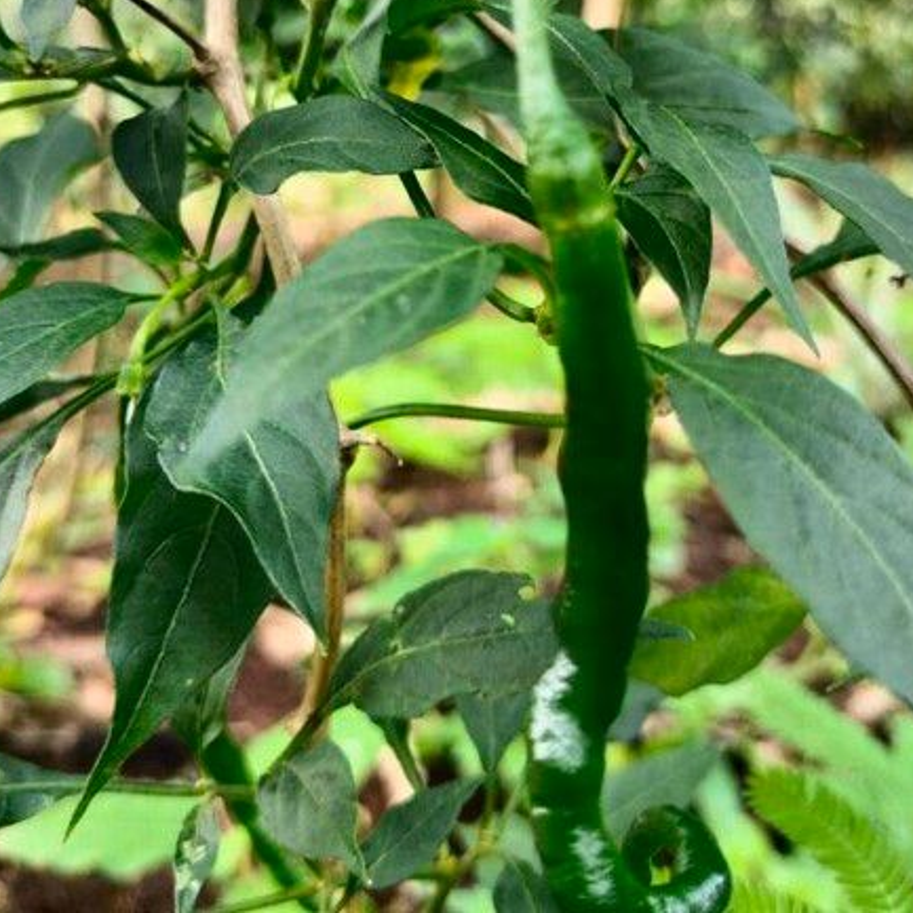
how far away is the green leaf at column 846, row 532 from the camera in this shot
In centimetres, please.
That's 23.6cm.
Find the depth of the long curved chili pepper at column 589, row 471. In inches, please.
Depth: 9.6in.
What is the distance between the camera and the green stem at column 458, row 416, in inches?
12.8in or so.
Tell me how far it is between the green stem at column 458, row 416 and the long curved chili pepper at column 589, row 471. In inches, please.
My estimate is 3.3in.
